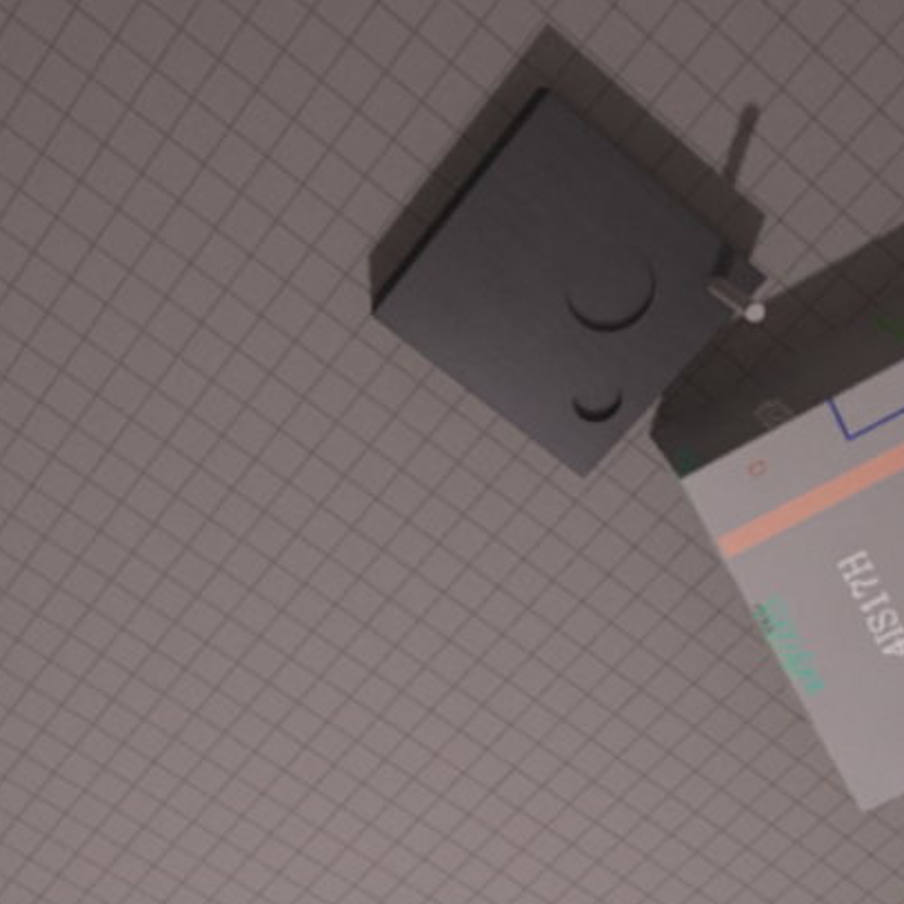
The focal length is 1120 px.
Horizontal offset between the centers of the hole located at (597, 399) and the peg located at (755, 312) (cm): 5.4
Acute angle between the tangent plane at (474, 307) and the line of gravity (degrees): 90
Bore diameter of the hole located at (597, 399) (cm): 1.7
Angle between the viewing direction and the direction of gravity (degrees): 21
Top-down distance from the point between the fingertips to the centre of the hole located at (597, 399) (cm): 8.8
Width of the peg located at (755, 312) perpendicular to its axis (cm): 0.5
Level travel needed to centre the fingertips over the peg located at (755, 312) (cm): 11.4
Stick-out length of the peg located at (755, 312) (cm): 4.0
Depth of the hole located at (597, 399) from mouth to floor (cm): 0.4
